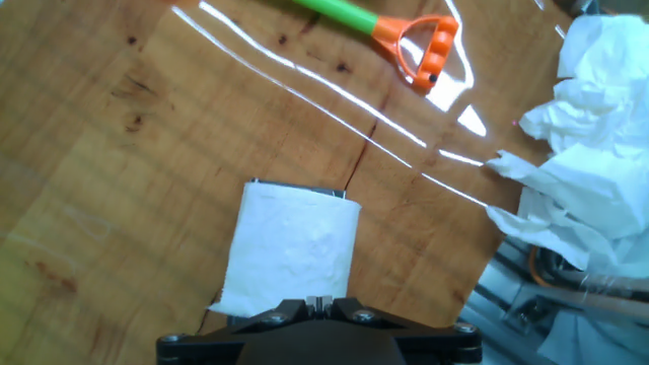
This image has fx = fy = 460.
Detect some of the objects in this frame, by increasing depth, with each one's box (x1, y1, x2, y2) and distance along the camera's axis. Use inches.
crumpled white tissue paper: [209, 182, 361, 317]; 14.4 in
crumpled white tissue paper: [487, 15, 649, 278]; 17.1 in
orange green toy shovel: [294, 0, 458, 89]; 19.4 in

